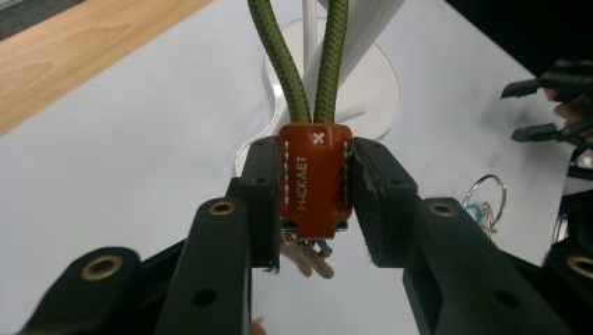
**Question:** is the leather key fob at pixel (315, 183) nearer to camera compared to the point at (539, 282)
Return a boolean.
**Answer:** false

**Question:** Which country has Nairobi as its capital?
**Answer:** Kenya

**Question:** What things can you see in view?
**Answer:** I can see black gripper fingers, an orange-brown leather tag on a green cord, some keys, a metal ring, a round white base and a white tabletop with a wooden surface beyond it.

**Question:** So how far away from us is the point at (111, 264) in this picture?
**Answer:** 6.0 centimetres

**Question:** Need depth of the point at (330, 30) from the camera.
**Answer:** 9.7 centimetres

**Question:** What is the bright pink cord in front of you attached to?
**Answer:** The cord is actually olive green, and it is attached to a leather piece.

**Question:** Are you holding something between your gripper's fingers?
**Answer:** Yes, a small leather piece is between my gripper's fingers.

